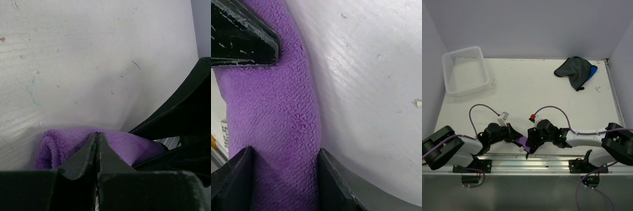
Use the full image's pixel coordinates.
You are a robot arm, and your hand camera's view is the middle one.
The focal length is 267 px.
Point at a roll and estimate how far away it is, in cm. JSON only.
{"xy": [271, 98], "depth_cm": 13.2}
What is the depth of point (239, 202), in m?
0.10
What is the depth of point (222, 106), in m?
0.19
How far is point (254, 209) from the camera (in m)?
0.13
